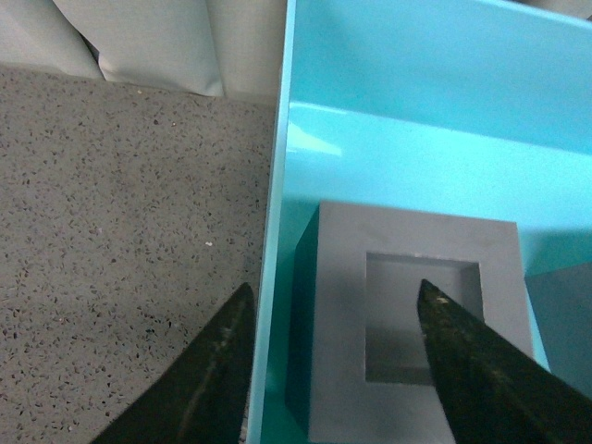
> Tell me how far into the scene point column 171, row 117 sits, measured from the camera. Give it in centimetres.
~25.2 centimetres
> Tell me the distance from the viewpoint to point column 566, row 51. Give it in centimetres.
~21.3 centimetres
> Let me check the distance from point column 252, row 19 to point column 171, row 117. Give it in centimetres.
~8.4 centimetres
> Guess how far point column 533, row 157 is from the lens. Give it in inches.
~11.8 inches
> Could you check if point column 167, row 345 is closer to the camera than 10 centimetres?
No
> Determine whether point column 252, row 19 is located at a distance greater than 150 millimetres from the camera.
Yes
